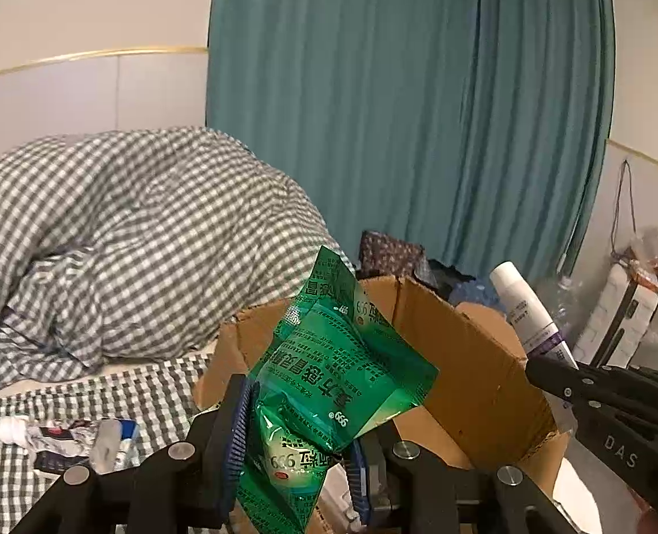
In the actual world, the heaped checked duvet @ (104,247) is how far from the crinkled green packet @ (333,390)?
44.2 cm
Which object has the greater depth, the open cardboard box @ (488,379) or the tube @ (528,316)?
the open cardboard box
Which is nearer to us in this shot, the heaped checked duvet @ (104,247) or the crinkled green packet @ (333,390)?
the crinkled green packet
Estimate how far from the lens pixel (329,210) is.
182.7 cm
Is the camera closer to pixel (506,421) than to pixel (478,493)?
nope
